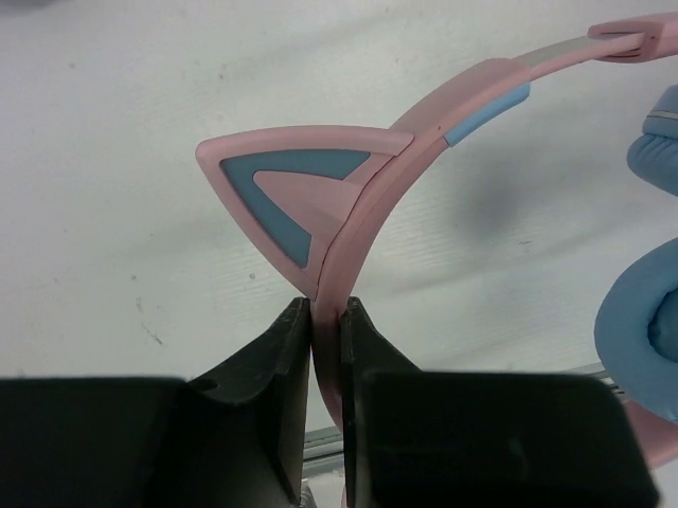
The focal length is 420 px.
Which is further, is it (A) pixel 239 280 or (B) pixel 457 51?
(A) pixel 239 280

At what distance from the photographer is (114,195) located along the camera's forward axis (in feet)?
0.979

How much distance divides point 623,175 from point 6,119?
43.5cm

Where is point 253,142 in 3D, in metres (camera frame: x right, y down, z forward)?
(-0.021, -0.028, 0.100)

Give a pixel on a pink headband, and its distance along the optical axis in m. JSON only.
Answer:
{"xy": [424, 139], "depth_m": 0.099}

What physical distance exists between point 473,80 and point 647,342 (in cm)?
13.1

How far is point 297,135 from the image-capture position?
100 millimetres

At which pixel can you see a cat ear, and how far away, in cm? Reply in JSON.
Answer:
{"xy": [284, 189], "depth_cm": 10.6}

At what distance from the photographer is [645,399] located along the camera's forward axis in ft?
0.521

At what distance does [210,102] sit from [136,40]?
0.197 feet

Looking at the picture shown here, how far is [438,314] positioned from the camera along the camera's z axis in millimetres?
323

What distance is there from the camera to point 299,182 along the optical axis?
105mm

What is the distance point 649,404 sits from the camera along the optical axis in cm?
15.8

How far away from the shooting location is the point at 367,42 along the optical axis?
26.9cm

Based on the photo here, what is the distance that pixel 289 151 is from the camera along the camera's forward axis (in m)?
0.101

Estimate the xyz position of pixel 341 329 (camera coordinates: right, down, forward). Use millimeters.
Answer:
(0, 19, 114)

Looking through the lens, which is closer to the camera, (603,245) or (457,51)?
(457,51)

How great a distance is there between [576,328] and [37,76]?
43.4 centimetres
